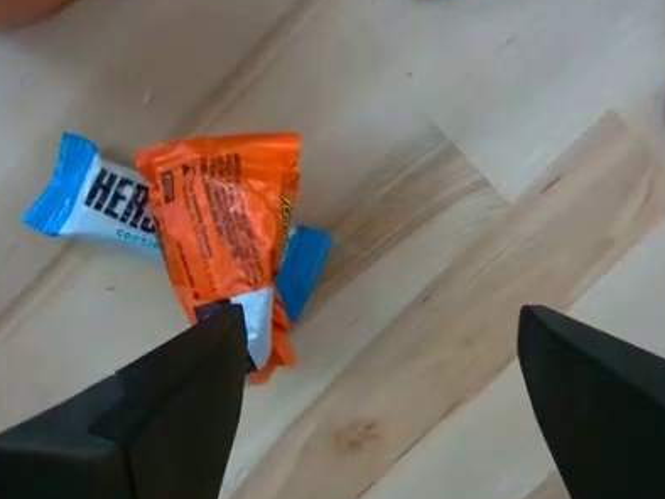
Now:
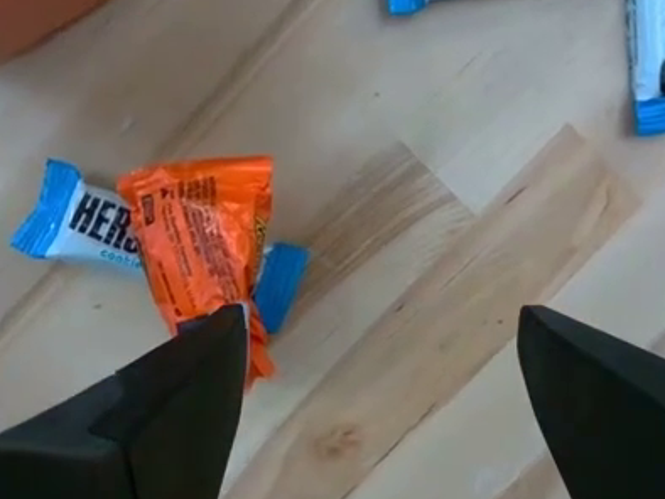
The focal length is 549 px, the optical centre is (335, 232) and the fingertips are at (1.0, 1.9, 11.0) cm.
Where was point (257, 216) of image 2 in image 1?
[283, 196]
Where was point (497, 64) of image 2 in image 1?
[538, 43]
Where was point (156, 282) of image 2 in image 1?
[174, 263]
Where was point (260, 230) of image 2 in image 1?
[287, 210]
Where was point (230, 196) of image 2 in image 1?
[255, 174]
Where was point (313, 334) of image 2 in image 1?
[335, 323]
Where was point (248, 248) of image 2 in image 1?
[274, 229]
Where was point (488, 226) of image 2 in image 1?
[522, 215]
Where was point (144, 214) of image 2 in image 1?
[163, 192]
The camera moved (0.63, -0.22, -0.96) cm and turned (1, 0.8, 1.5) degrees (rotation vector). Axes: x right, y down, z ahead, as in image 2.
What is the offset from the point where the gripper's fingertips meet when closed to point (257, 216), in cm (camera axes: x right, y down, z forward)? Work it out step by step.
Match in image 1: (283, 196)
Lens distortion: small
Corrected for the turn = (283, 196) rotated by (-1, -0.8, -1.5) degrees = (275, 207)
Disparity in x = 275 - 257 = 18 px
Pixels from centre = 275 - 335 = -60 px
Depth = (focal length · move right - pixels from centre · move ahead) / disparity = (549 · 0.63 - (-60) · (-0.96)) / 18 = (345.87 - 57.6) / 18 = 288.27 / 18 = 16.0 cm
Right of the camera = (x - centre x) · depth / focal length = (257 - 335) · 16.0 / 549 = -2.3 cm
Down from the camera = (y - centre y) · depth / focal length = (216 - 232) · 16.0 / 549 = -0.5 cm
From the fingertips = (right, down, depth) - fingertips = (-2.3, -0.5, 16.0) - (1.0, 1.9, 11.0) = (-3.3, -2.4, 5.0) cm
If I closed now, would that point be between the fingertips? no
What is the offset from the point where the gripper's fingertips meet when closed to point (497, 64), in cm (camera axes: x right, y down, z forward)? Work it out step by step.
Match in image 1: (538, 43)
Lens distortion: small
Corrected for the turn = (538, 43) rotated by (-1, -0.8, -1.5) degrees = (523, 49)
Disparity in x = 523 - 497 = 26 px
Pixels from centre = 523 - 335 = 188 px
Depth = (focal length · move right - pixels from centre · move ahead) / disparity = (549 · 0.63 - 188 · (-0.96)) / 26 = (345.87 - (-180.48)) / 26 = 526.35 / 26 = 20.2 cm
Right of the camera = (x - centre x) · depth / focal length = (497 - 335) · 20.2 / 549 = 6.0 cm
Down from the camera = (y - centre y) · depth / focal length = (64 - 232) · 20.2 / 549 = -6.2 cm
From the fingertips = (right, down, depth) - fingertips = (6.0, -6.2, 20.2) - (1.0, 1.9, 11.0) = (5.0, -8.1, 9.2) cm
If I closed now, would that point be between the fingertips? no
